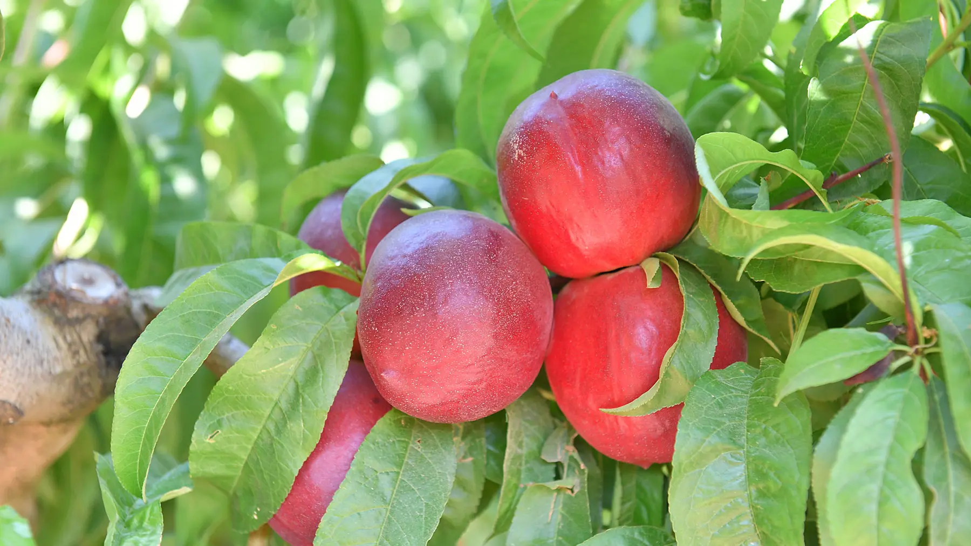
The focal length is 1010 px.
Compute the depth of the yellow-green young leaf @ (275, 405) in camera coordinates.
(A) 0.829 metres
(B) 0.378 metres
(B)
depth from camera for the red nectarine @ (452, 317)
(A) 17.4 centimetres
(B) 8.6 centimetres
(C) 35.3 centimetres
(C)
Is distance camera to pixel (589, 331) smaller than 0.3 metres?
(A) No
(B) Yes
(A)
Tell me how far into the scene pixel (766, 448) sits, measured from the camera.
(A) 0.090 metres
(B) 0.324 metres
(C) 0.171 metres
(B)
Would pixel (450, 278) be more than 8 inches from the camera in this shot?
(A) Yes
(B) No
(A)
